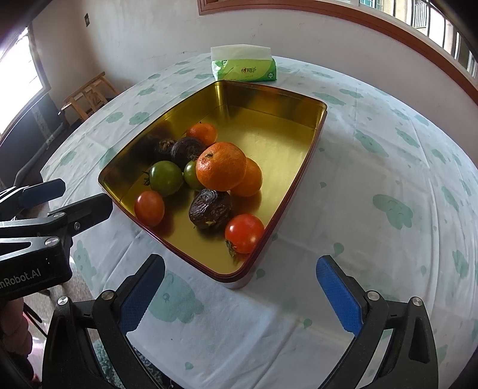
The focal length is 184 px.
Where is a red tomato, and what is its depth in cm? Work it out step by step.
Pixel: (244, 232)
Edges: (230, 254), (252, 215)
Apparent size = √((252 - 230)² + (254 - 215)²) = 45 px
Real size ≈ 3.5 cm
Depth = focal length × real size / apparent size = 184 × 3.5 / 45 = 14.3 cm
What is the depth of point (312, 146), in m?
0.152
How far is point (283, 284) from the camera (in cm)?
13.7
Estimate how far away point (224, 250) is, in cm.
15.6
